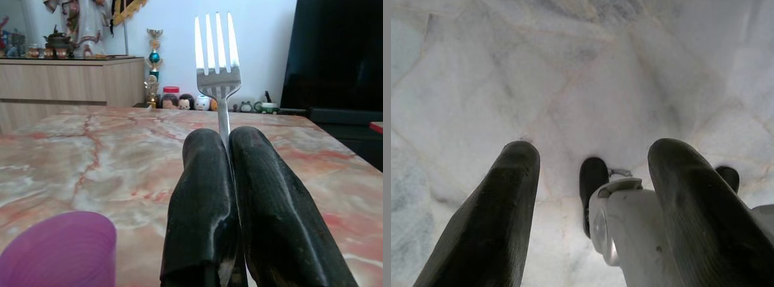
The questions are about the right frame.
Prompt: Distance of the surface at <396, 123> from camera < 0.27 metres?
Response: no

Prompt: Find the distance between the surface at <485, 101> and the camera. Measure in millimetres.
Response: Approximately 640 millimetres.

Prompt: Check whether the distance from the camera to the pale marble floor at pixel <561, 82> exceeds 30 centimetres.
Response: yes

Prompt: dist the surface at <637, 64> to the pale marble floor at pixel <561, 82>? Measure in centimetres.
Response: Looks like 18.6 centimetres.

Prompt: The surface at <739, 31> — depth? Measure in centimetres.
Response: 65.2 centimetres, roughly.

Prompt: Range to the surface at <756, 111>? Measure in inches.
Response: 25.9 inches.

